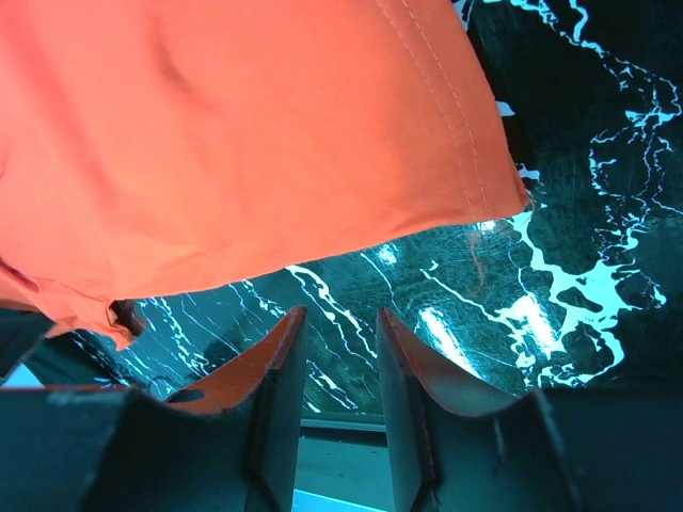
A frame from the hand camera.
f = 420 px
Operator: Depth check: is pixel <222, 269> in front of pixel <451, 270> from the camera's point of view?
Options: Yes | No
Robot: No
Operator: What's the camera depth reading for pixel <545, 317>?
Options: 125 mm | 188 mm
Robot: 188 mm
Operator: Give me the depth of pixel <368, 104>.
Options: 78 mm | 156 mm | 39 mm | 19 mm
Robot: 156 mm
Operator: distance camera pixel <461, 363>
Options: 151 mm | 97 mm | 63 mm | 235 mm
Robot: 235 mm
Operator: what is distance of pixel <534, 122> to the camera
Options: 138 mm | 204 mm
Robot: 138 mm
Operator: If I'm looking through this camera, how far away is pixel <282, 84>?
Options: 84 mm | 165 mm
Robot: 165 mm
